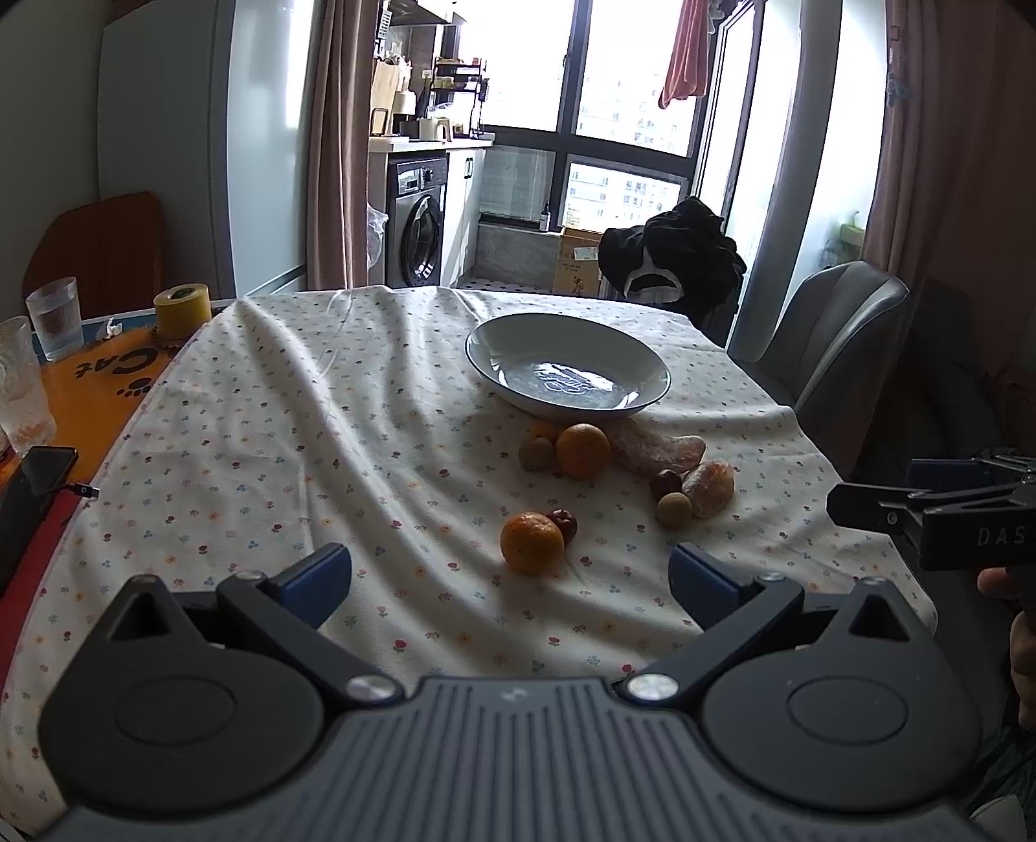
Considering only the peeled orange mandarin at pixel (530, 539) and the yellow tape roll, is the yellow tape roll in the foreground or the background? the background
Would the yellow tape roll take up less of the picture if it were relocated to the peeled orange mandarin at pixel (530, 539)'s position? no
Going from the top of the image toward the bottom, which do you get to later: the yellow tape roll or the peeled orange mandarin at pixel (530, 539)? the peeled orange mandarin
A scan reads the image's pixels row by row starting from the top. Which does it reach first, the yellow tape roll or the peeled orange mandarin at pixel (530, 539)? the yellow tape roll
Which edge of the image, left or right, should be trimmed inward to remove the peeled orange mandarin at pixel (530, 539) while keeping the yellow tape roll? right
A robot computes the horizontal offset from the yellow tape roll to the peeled orange mandarin at pixel (530, 539) in image pixels, with x increasing rightward. Is that offset negative or positive? positive
